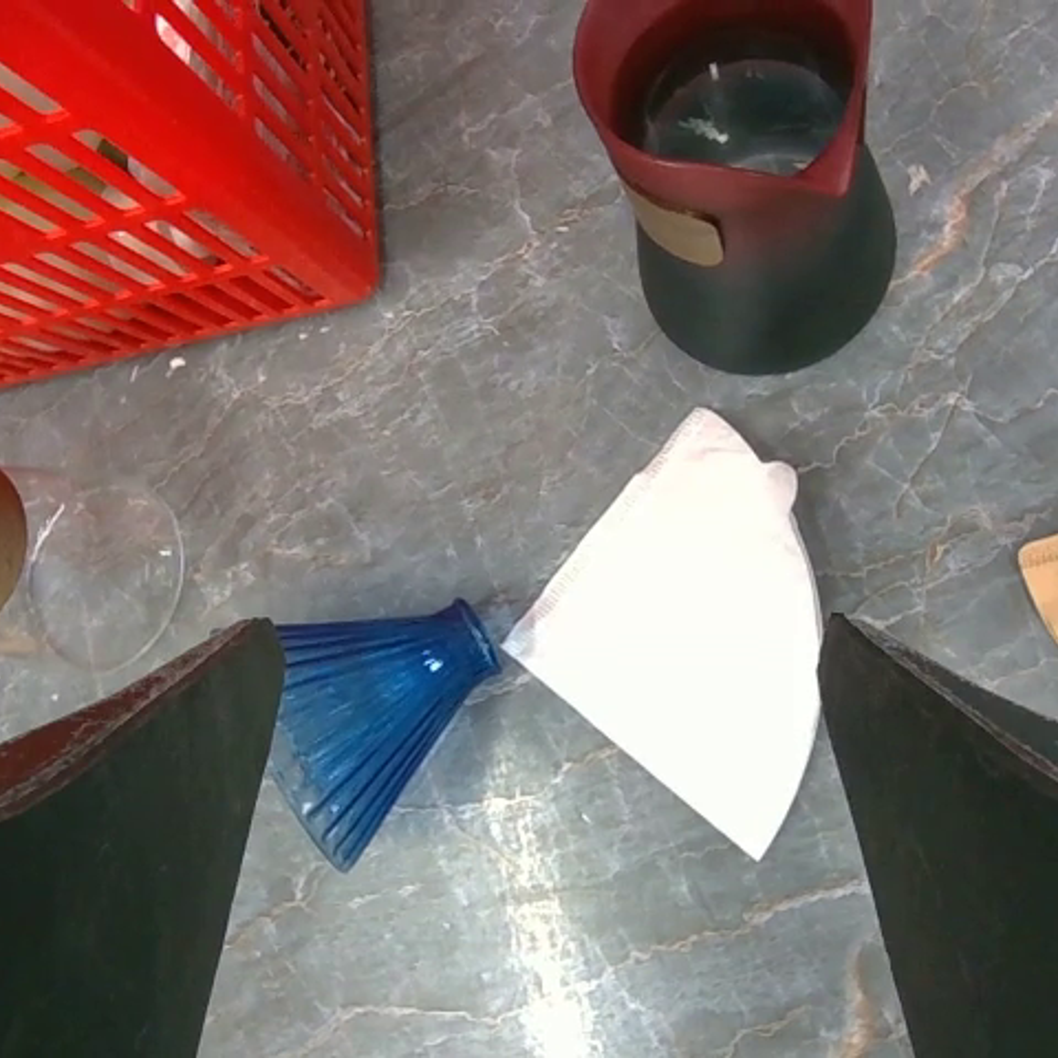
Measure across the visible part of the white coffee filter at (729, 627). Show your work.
Real span ≈ 9.5 cm
Edge pixels: (626, 752), (802, 540)
Apparent span = √((802 − 626)² + (752 − 540)²) = 276 px
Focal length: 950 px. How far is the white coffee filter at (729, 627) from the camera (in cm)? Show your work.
Depth = focal length × real span ÷ apparent span = 950 × 9.5 ÷ 276 = 32.7 cm
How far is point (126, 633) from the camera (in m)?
0.407
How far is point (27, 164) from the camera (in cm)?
25.6
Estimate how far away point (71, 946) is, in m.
0.086
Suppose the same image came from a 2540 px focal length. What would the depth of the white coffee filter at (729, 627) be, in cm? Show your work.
Depth = focal length × real span ÷ apparent span = 2540 × 9.5 ÷ 276 = 87.4 cm
